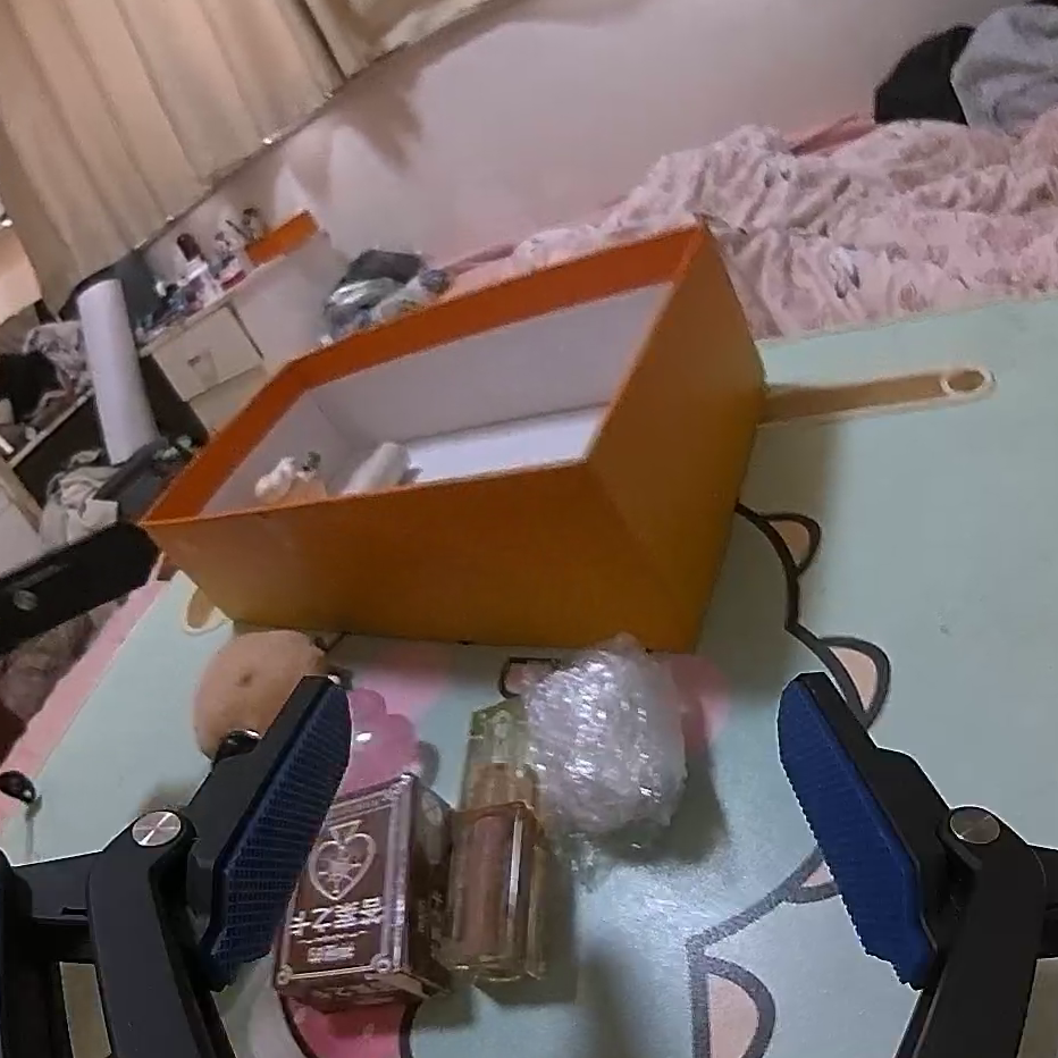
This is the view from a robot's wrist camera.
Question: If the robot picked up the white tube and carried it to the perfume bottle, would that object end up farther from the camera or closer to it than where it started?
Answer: closer

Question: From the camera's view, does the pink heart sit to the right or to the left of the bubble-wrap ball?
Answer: left

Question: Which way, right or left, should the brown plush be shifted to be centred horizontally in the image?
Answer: right

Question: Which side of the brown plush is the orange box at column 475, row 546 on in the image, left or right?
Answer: right

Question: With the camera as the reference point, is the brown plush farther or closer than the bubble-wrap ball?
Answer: farther

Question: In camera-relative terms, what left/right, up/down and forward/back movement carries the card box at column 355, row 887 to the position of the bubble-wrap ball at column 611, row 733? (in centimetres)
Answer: 5.8 right, 4.0 up, 0.4 forward

